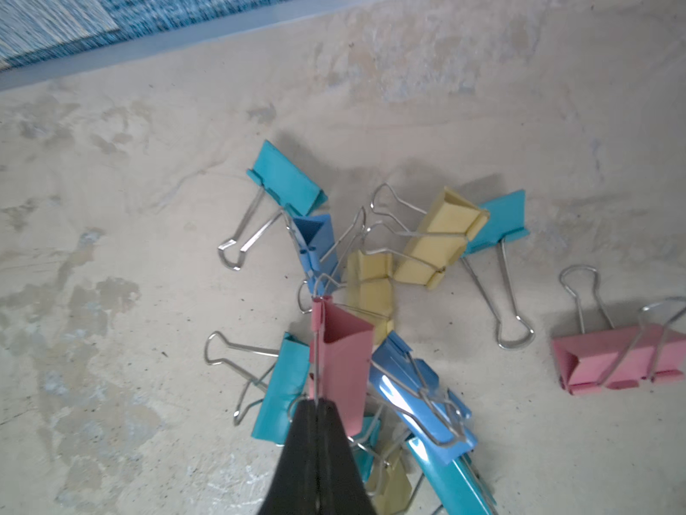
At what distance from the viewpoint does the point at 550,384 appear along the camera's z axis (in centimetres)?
17.1

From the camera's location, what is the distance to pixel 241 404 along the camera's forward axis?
0.181 metres

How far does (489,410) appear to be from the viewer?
0.561 feet

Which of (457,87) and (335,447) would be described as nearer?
(335,447)

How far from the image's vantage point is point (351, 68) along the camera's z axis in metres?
0.209

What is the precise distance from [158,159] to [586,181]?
0.290 meters

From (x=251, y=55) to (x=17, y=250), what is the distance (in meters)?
0.241

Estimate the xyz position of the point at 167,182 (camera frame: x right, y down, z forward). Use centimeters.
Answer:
(-13.4, -5.4, 20.8)

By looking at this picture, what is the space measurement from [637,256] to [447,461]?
0.151 meters

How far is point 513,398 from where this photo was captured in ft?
0.562

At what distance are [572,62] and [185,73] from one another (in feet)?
0.898

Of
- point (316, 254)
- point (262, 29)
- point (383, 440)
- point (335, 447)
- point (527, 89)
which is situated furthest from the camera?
point (262, 29)

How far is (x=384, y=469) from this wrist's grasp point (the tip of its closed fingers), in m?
0.084

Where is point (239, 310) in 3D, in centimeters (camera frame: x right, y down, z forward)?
(-7.0, 3.3, 19.0)

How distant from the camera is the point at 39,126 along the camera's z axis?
227 mm

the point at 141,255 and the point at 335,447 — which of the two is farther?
the point at 141,255

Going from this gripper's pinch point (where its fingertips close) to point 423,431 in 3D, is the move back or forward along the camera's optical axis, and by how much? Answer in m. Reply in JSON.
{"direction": "forward", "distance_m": 0.036}

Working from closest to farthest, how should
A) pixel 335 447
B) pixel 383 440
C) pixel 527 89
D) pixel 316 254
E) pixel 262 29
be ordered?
1. pixel 335 447
2. pixel 316 254
3. pixel 383 440
4. pixel 527 89
5. pixel 262 29

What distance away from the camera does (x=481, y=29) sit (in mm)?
205

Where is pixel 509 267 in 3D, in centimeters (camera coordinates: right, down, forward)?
(9.7, 0.5, 18.1)

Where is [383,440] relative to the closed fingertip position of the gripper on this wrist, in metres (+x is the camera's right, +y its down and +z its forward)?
(0.031, 0.049, 0.077)

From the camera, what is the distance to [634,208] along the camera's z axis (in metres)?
0.181

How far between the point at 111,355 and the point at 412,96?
271 mm

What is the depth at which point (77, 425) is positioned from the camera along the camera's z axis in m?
0.187

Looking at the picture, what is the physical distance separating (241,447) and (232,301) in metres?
0.086

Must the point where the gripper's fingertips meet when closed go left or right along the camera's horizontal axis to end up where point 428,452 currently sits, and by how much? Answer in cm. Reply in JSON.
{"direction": "right", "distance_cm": 4.8}

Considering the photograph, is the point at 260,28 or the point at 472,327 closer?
the point at 472,327
